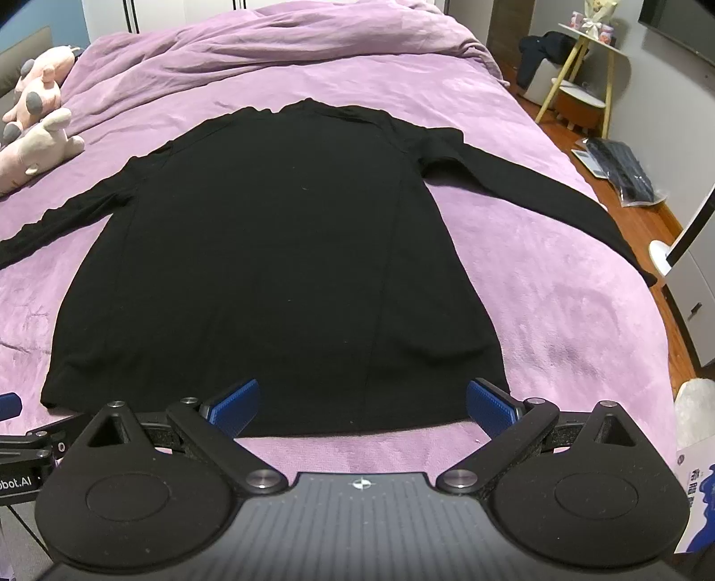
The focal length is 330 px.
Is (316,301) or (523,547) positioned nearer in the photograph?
(523,547)

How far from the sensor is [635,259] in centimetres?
33.8

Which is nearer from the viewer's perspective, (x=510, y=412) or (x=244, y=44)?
(x=510, y=412)

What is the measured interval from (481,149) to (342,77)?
0.411m

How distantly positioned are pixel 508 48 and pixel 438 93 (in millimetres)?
2994

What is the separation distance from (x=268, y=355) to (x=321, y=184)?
0.721 feet

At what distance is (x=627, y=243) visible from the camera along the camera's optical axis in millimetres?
355

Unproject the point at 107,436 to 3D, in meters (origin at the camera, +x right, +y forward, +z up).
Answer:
(-0.070, 0.066, -0.037)

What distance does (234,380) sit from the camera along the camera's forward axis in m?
0.249

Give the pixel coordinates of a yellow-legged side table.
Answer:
(576, 65)

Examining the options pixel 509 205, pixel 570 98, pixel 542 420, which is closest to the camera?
pixel 542 420

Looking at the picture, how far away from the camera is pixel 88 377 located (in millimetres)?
240

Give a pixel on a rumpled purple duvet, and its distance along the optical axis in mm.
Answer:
(291, 45), 703 mm

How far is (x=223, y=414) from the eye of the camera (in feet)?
0.312

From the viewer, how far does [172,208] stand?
36.5 centimetres

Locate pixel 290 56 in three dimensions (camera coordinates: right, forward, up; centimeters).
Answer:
(-19.4, 72.6, 68.1)

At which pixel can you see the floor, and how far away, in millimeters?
(607, 192), 1253 millimeters

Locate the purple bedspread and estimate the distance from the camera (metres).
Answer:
(559,286), 0.292 metres

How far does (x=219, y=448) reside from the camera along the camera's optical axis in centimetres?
6.5

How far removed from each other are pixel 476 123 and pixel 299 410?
53.3cm

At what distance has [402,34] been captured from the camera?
0.729 meters
